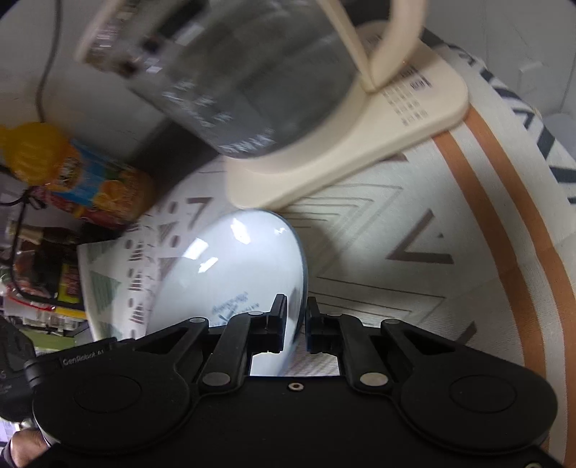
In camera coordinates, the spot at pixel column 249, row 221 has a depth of 19.0cm.
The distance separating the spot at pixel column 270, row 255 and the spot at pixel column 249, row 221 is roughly 3.0cm.
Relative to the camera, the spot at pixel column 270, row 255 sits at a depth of 18.0cm.
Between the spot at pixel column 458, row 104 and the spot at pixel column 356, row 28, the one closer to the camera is the spot at pixel column 458, row 104.
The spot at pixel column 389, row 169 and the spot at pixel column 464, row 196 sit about 5.9cm from each other.
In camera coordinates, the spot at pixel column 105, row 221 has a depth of 35.6cm.
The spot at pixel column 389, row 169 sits 18.4cm from the camera.
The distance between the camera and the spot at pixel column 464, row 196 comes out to 15.3cm.
